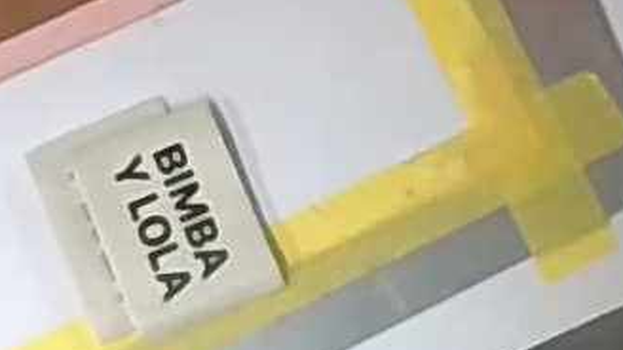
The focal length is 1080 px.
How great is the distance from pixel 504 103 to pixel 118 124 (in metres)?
0.11

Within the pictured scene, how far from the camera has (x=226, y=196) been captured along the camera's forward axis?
0.988 ft

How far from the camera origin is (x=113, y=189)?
0.30 meters

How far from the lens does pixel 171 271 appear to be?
0.30 metres

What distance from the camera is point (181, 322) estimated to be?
0.970 feet

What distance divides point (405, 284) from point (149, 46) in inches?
3.91

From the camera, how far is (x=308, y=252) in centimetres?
30.2

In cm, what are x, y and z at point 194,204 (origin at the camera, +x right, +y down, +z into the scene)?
(-3.2, 0.8, 30.0)

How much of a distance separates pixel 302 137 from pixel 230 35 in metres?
0.04

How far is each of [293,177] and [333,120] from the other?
0.02m

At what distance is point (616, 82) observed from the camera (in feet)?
1.01

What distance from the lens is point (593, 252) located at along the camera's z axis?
0.30m

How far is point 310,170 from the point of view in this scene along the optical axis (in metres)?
0.31

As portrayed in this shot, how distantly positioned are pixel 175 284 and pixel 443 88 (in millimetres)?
93

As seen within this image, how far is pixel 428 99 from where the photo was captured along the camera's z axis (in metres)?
0.31

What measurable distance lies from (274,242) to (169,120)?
0.04 metres

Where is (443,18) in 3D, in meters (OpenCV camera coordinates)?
(0.038, -0.045, 0.311)

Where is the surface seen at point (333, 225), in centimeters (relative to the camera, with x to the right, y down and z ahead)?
(0.6, 1.4, 30.4)
